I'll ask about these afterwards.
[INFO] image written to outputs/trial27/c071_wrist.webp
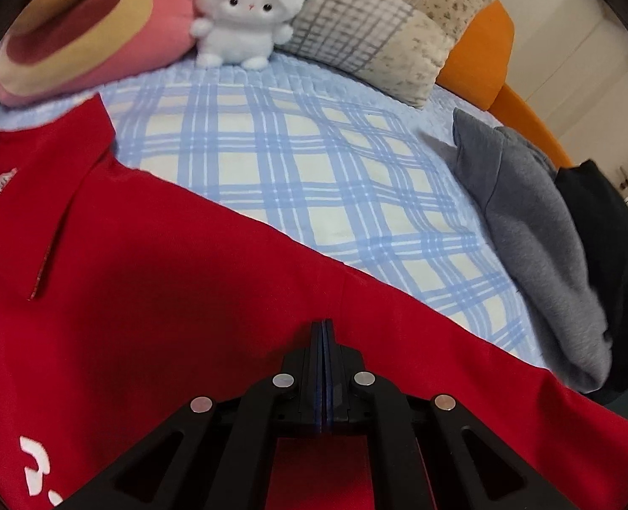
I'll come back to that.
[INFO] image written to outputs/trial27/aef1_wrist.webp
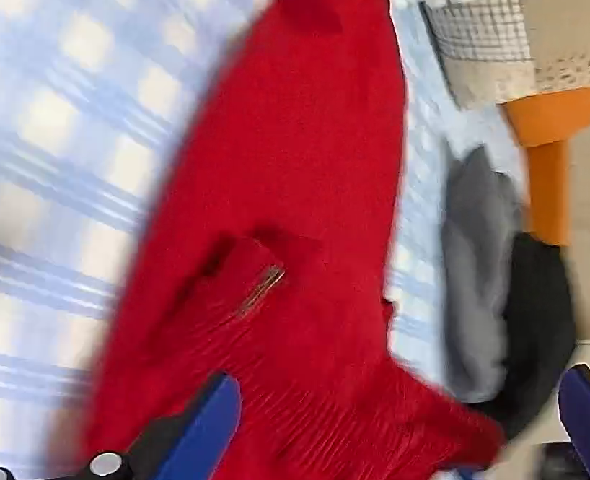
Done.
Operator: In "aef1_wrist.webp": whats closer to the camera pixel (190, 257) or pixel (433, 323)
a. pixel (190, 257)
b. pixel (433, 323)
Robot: a. pixel (190, 257)
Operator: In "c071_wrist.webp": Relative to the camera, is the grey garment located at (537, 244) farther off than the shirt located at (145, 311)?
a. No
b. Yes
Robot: b. Yes
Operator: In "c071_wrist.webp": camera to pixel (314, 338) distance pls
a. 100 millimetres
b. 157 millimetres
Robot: a. 100 millimetres
